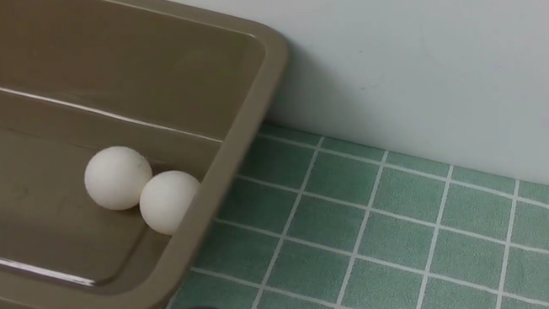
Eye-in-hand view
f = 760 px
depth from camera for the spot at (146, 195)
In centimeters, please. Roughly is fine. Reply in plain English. 49 cm, roughly.
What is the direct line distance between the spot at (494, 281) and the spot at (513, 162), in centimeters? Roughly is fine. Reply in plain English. Looks like 10 cm.
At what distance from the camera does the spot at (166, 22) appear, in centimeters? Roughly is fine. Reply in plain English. Roughly 51 cm.
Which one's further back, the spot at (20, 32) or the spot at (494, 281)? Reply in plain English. Farther: the spot at (20, 32)
